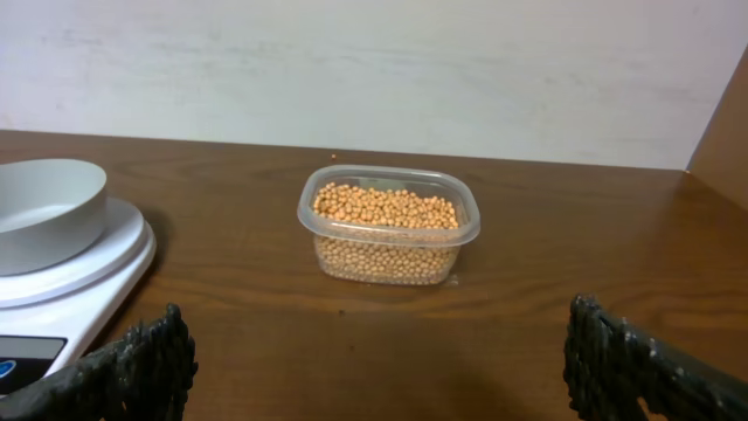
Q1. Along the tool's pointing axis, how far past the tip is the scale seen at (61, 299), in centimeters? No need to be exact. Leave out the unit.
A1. 15

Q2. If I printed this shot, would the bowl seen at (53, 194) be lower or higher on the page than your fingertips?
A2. higher

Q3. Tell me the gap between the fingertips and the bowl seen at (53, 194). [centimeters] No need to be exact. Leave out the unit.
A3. 38

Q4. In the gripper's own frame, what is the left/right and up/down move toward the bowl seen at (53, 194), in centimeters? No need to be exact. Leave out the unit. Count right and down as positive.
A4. [-29, 6]

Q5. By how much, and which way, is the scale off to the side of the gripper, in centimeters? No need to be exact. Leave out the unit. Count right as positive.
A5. -23

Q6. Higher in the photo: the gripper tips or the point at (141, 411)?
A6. the gripper tips

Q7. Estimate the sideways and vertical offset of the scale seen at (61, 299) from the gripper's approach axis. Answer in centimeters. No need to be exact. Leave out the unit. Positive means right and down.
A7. [-23, 11]

